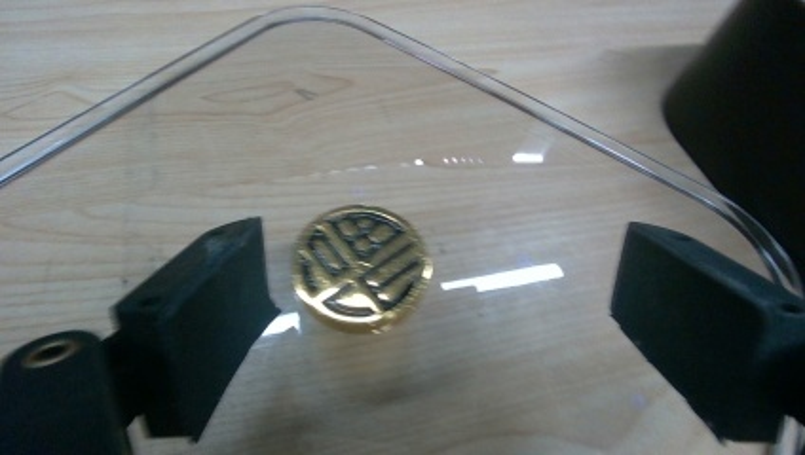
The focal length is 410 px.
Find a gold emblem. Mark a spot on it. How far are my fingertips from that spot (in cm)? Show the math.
Where the fingertips would meet: at (437, 255), depth: about 11.4 cm
Gold emblem: at (363, 266), depth: about 9.9 cm
Forward = object depth - fingertip depth = 9.9 - 11.4 = -1.5 cm
Right of the fingertips: about -1.9 cm
Down from the fingertips: about 0.2 cm
Straight-line distance = sqrt(forward^2 + right^2 + down^2) = sqrt((-1.5)^2 + (-1.9)^2 + 0.2^2) = 2.4 cm
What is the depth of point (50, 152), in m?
0.146
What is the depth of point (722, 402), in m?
0.068
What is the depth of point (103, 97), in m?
0.163
